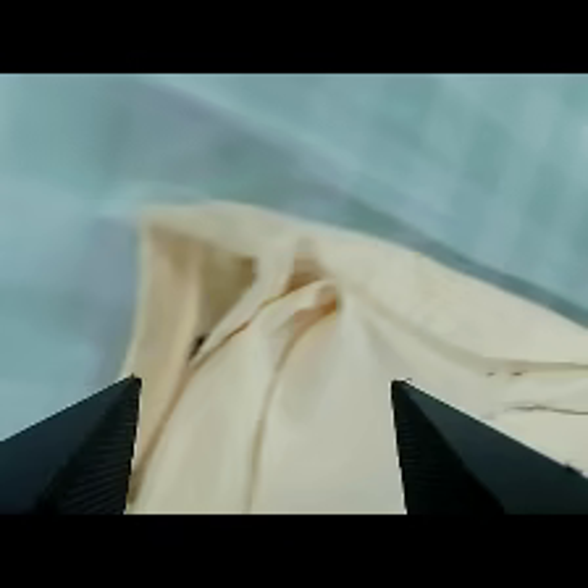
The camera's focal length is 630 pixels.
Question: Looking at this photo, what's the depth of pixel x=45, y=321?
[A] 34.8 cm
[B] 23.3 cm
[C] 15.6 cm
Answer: [B]

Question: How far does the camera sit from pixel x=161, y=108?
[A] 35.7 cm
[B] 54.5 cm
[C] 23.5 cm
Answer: [C]

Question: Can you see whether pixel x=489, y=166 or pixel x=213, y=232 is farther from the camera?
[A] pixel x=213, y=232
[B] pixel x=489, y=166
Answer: [B]

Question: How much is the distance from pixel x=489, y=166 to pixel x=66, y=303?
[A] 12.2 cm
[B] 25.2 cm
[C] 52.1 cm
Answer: [B]

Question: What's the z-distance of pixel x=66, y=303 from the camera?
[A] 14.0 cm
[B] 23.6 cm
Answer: [B]

